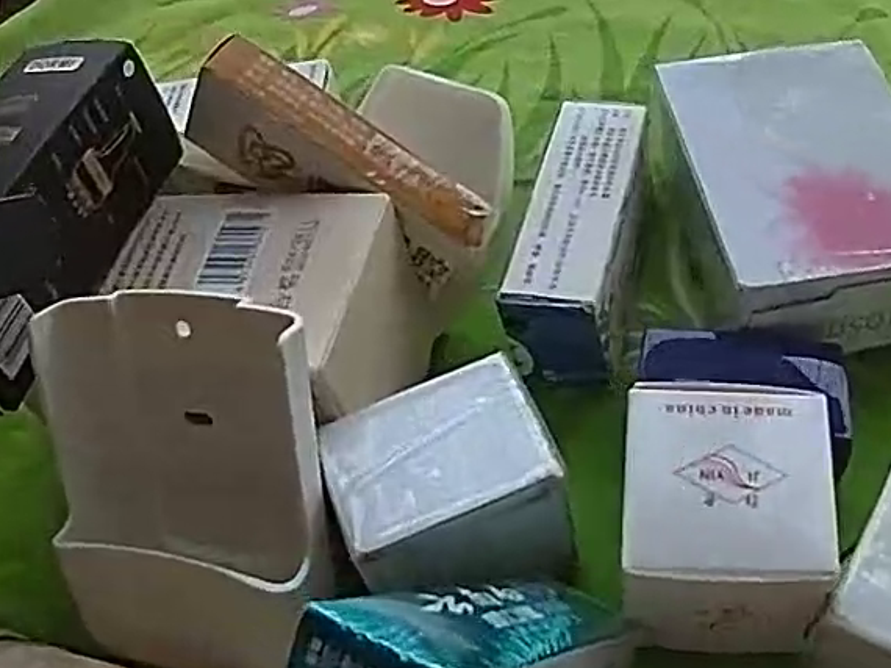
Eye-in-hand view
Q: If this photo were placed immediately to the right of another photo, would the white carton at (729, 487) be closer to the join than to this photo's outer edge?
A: No
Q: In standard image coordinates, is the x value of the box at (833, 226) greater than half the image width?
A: Yes
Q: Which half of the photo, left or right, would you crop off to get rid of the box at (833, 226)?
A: Right
